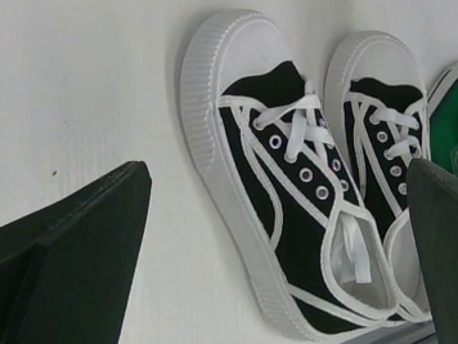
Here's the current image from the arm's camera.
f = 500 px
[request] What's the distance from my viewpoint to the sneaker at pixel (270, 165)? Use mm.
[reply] 326 mm, roughly.
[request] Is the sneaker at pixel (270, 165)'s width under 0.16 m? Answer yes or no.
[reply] yes
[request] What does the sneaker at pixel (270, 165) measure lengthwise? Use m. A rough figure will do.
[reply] Somewhere around 0.23 m.
